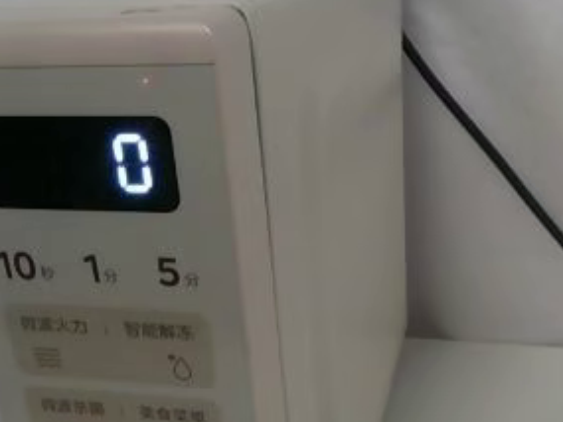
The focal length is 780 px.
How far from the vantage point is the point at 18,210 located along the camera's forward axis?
0.200m

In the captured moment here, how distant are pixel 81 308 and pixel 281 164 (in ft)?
0.210

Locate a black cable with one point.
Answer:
(520,190)

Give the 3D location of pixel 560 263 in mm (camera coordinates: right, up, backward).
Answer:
(174, -33, -472)

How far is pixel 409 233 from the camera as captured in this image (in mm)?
496

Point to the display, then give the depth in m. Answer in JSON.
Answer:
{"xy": [131, 166], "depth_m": 0.187}

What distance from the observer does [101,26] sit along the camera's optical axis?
0.179 m

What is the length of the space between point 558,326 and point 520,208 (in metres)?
0.088

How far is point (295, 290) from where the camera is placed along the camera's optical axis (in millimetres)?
227

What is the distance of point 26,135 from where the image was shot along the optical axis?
0.191 metres

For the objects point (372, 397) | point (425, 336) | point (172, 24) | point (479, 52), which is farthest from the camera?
point (425, 336)

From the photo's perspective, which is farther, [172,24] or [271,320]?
[271,320]

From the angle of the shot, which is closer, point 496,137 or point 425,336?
point 496,137

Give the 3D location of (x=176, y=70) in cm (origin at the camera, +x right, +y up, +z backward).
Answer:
(-2.3, 3.1, -17.5)

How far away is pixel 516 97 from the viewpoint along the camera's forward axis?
1.433 ft

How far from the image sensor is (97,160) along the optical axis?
0.189m

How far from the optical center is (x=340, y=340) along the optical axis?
29.6cm

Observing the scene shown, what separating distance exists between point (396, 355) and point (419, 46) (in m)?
0.183

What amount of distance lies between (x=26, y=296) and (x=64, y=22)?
0.240 feet
